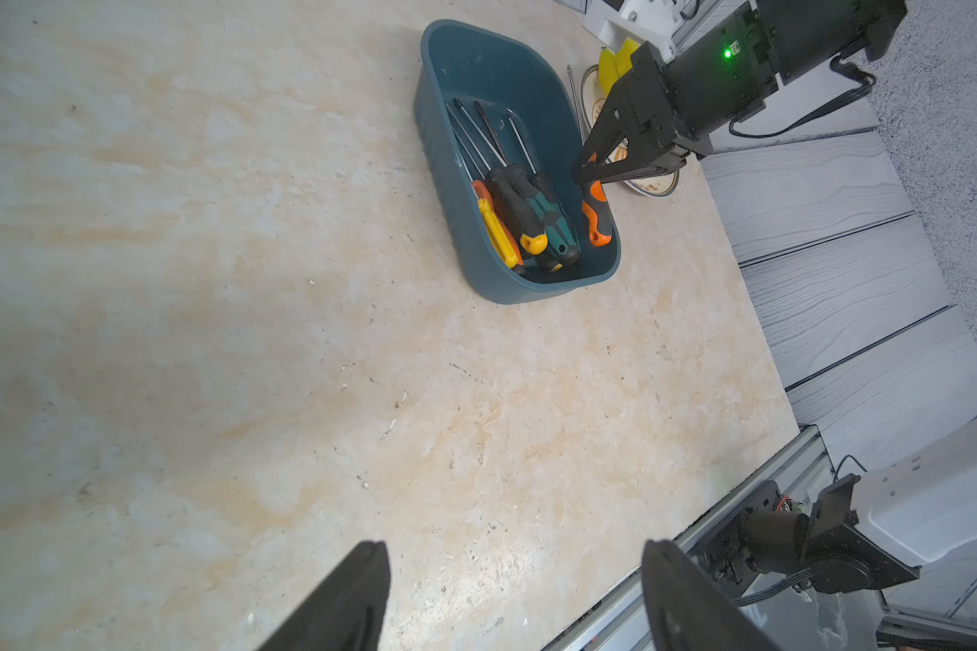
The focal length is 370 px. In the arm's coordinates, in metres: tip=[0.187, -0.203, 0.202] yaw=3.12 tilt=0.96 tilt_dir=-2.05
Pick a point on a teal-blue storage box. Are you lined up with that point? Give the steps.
Teal-blue storage box: at (482, 61)
Where the gripper would land if it went straight down: (352, 511)
Error right in the image ≈ 0.060 m
Error up in the image ≈ 0.386 m
Image right, in the arm's axes = (cos(yaw), sin(yaw)) = (cos(3.12), sin(3.12)) = (-1.000, 0.022)
Image up, in the arm's axes = (-sin(yaw), cos(yaw)) = (-0.022, -1.000)
Move = error right · image right + error up · image up = 0.060 · (-1.000, 0.022) + 0.386 · (-0.022, -1.000) = (-0.068, -0.385) m
Target = tip + move = (0.187, -0.203) + (-0.068, -0.385) = (0.119, -0.588) m
Distance to move = √((-0.068)² + (-0.385)²) = 0.391 m
Lined up (within 0.02 m)? 0.391 ≥ 0.02, so no
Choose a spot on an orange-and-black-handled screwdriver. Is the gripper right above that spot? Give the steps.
Orange-and-black-handled screwdriver: at (596, 217)
Where the gripper would land if it went straight down: (352, 511)
Error right in the image ≈ 0.177 m
Error up in the image ≈ 0.244 m
Image right, in the arm's axes = (cos(yaw), sin(yaw)) = (cos(3.12), sin(3.12)) = (-1.000, 0.022)
Image up, in the arm's axes = (-sin(yaw), cos(yaw)) = (-0.022, -1.000)
Move = error right · image right + error up · image up = 0.177 · (-1.000, 0.022) + 0.244 · (-0.022, -1.000) = (-0.182, -0.240) m
Target = tip + move = (0.187, -0.203) + (-0.182, -0.240) = (0.005, -0.443) m
Distance to move = √((-0.182)² + (-0.240)²) = 0.301 m
Lined up (within 0.02 m)? 0.301 ≥ 0.02, so no
